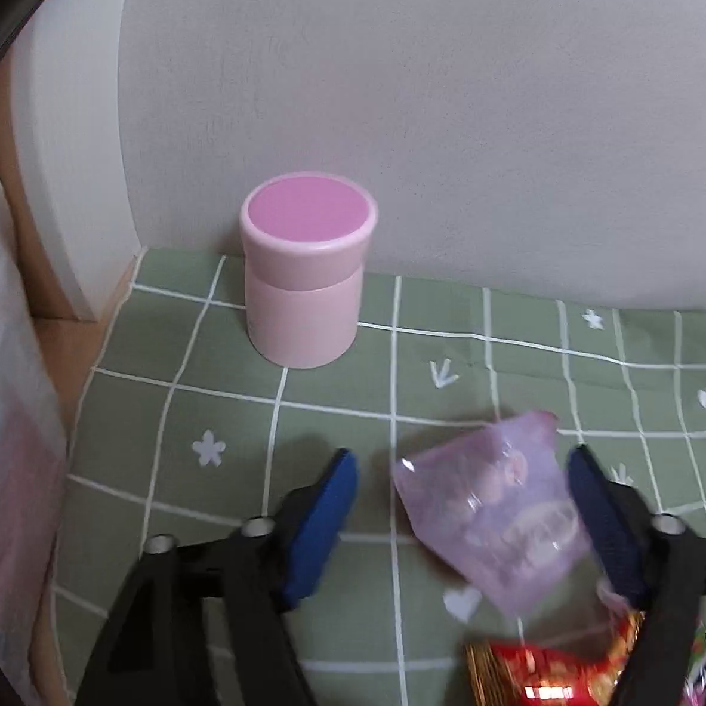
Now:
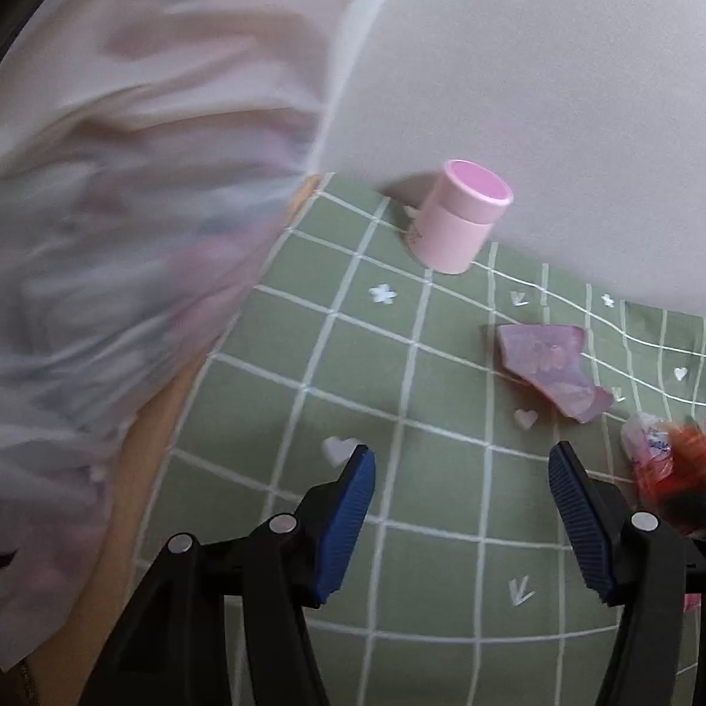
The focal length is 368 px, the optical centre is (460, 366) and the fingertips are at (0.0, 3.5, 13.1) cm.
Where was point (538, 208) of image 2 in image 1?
[441, 209]
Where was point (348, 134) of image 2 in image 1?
[147, 189]
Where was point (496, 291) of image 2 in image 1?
[400, 374]
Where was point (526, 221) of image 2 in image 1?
[430, 233]
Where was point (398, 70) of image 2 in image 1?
[163, 80]
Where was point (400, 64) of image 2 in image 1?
[163, 70]
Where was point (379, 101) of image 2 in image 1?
[162, 130]
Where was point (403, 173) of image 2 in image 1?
[228, 215]
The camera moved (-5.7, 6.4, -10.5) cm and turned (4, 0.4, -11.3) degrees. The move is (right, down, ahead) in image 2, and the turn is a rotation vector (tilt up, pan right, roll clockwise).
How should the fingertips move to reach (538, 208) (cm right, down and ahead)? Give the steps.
In image 1: (441, 209)
Lens distortion: too large to triangulate
Estimated depth ≈ 26.8 cm
Right of the camera ≈ 6.2 cm
Down from the camera ≈ -12.5 cm
From the fingertips = (right, down, depth) - fingertips = (6.2, -12.5, 26.8) - (0.0, 3.5, 13.1) = (6.2, -16.0, 13.7) cm
Between the fingers? no
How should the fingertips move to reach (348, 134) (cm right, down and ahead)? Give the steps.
In image 1: (147, 189)
Lens distortion: too large to triangulate
Estimated depth ≈ 21.8 cm
Right of the camera ≈ -8.1 cm
Down from the camera ≈ -16.7 cm
From the fingertips = (right, down, depth) - fingertips = (-8.1, -16.7, 21.8) - (0.0, 3.5, 13.1) = (-8.1, -20.2, 8.7) cm
Between the fingers? no
